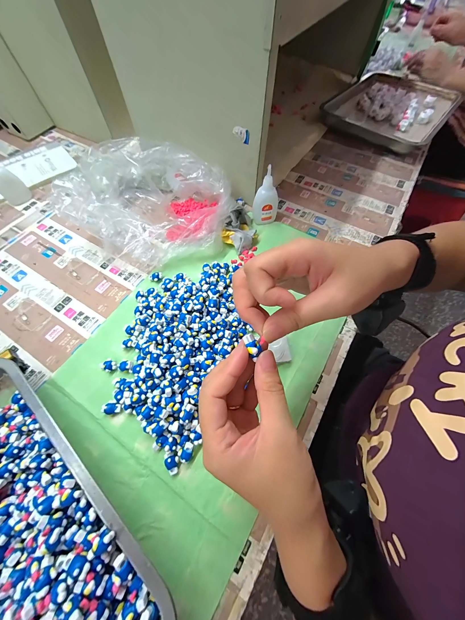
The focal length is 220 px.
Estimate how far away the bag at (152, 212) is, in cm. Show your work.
Endpoints: (79, 158), (220, 242)
Real size ≈ 28.0 cm
Size in pixels = √((220 - 79)² + (242 - 158)²) = 164 px
Depth = focal length × real size / size in pixels = 220 × 28.0 / 164 = 37.6 cm
